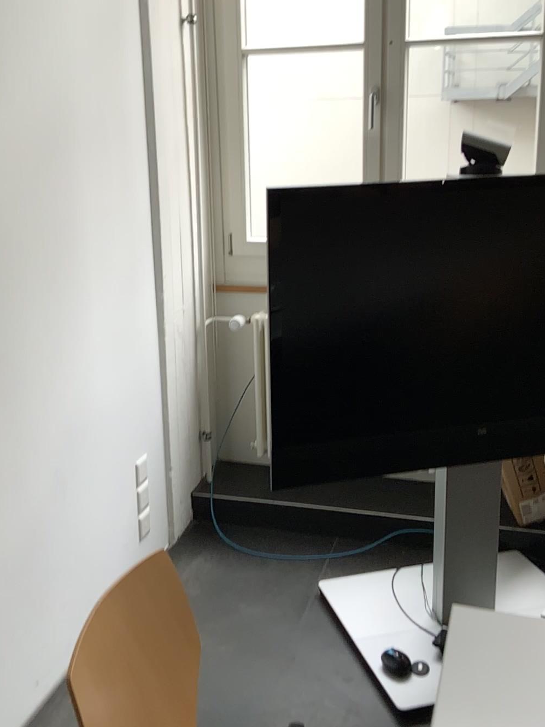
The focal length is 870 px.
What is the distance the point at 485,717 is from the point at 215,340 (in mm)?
2455

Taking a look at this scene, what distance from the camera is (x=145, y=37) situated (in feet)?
9.27

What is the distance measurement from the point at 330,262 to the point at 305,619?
120 cm

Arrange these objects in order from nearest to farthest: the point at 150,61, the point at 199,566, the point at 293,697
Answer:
the point at 293,697 → the point at 150,61 → the point at 199,566

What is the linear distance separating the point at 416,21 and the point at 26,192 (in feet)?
5.40

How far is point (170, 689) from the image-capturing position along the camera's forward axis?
154 cm

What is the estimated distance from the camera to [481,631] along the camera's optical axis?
58.7 inches

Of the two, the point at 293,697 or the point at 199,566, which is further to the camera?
the point at 199,566

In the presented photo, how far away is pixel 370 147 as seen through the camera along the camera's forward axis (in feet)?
10.7

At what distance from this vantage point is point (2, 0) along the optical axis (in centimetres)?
203

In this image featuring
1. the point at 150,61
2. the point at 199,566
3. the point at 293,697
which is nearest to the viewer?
the point at 293,697

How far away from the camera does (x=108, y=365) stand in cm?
274

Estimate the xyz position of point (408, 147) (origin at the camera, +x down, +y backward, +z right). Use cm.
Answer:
(-80, -320, 50)

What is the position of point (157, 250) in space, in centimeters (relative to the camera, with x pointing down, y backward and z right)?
(-40, -304, -40)

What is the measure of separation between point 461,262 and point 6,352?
1.25m

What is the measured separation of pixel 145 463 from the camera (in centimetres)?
300

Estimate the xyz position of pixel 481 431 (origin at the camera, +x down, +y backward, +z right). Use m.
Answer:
(0.20, -2.60, 0.62)

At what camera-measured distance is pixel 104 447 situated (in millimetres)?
2754

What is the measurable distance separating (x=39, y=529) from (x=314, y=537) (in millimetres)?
1203

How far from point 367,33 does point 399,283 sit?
1221 millimetres

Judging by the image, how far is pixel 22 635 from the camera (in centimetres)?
236

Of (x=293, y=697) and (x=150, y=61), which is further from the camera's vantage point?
(x=150, y=61)
